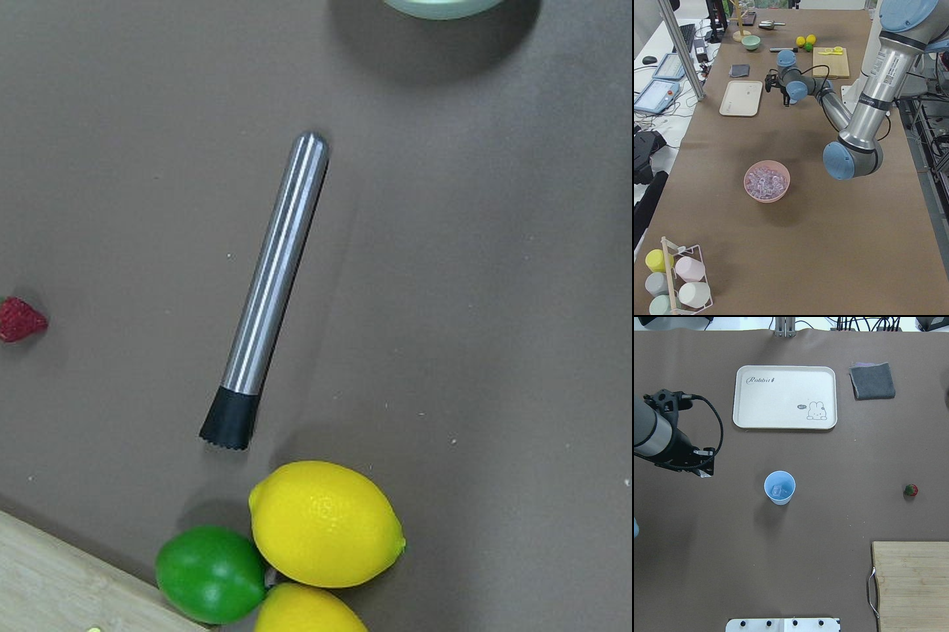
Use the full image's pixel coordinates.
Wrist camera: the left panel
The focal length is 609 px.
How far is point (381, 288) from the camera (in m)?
0.388
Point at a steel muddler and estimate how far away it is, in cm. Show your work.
Location: (271, 289)
Endpoints: (222, 447), (322, 138)
Apparent span = √((322 − 222)² + (447 − 138)²) = 325 px
Physical span ≈ 20.5 cm
Depth = focal length × physical span / apparent span = 609 × 20.5 / 325 = 38.4 cm
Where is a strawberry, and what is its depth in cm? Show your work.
Location: (17, 321)
Endpoints: (8, 295), (24, 339)
Apparent span = √((24 − 8)² + (339 − 295)²) = 47 px
Physical span ≈ 3.2 cm
Depth = focal length × physical span / apparent span = 609 × 3.2 / 47 = 41.5 cm
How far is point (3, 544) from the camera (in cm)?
42.5
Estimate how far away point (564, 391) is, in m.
0.357
